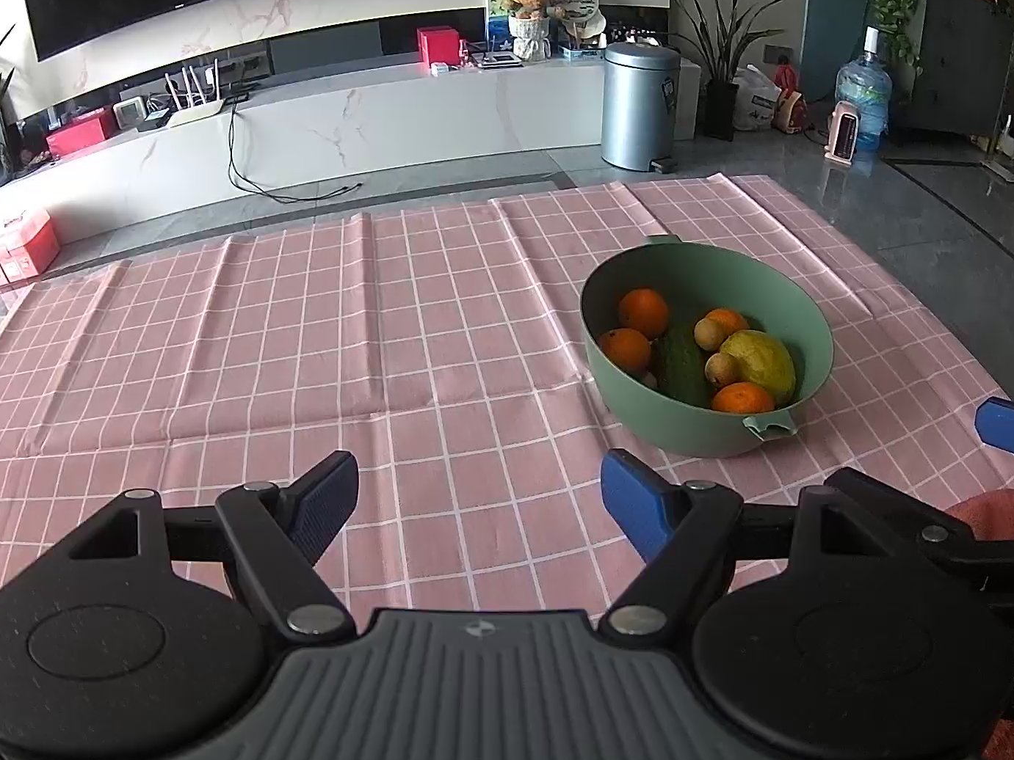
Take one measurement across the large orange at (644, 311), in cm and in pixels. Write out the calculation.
Real size ≈ 4.2 cm
Endpoints: (621, 299), (667, 323)
Size in the image = √((667 − 621)² + (323 − 299)²) = 52 px
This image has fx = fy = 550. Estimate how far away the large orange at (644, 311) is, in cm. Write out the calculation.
Distance = focal length × real size ÷ size in the image = 550 × 4.2 ÷ 52 = 44.4 cm
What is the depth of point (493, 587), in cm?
30.5
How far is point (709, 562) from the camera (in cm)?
7.3
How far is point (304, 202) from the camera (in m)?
1.626
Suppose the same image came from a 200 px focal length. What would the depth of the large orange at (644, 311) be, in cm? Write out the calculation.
Distance = focal length × real size ÷ size in the image = 200 × 4.2 ÷ 52 = 16.2 cm
